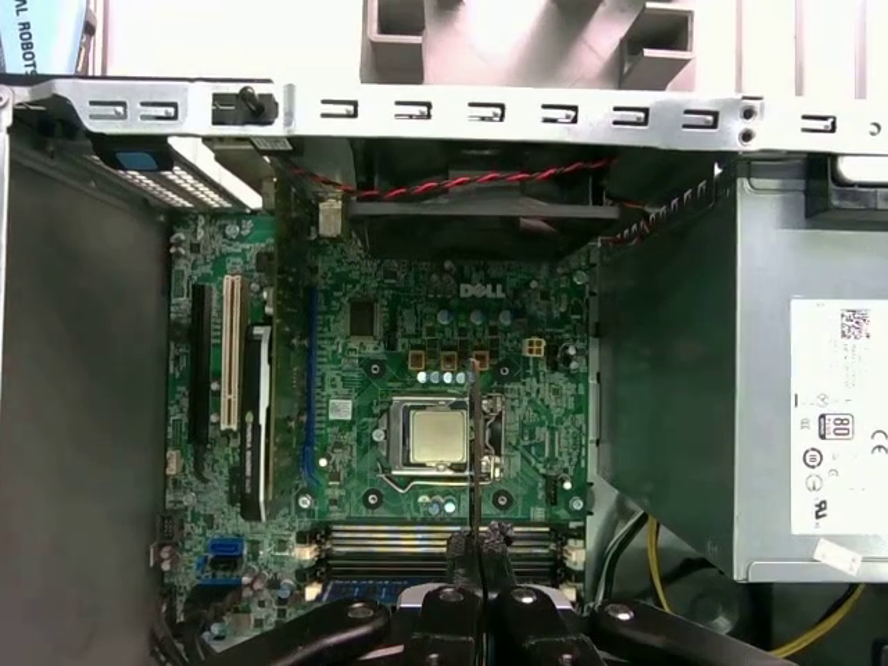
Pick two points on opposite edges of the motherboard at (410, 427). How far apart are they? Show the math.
Actual size ≈ 24.3 cm
Edges: (168, 415), (587, 437)
Size in pixels = √((587 − 168)² + (437 − 415)²) = 420 px
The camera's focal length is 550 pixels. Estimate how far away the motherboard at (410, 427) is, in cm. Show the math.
Distance = focal length × actual size / size in pixels = 550 × 24.3 / 420 = 31.8 cm
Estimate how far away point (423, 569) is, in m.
0.313
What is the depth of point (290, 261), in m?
0.267
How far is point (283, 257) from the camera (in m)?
0.257
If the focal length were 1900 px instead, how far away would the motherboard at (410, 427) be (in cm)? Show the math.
Distance = focal length × actual size / size in pixels = 1900 × 24.3 / 420 = 109.9 cm
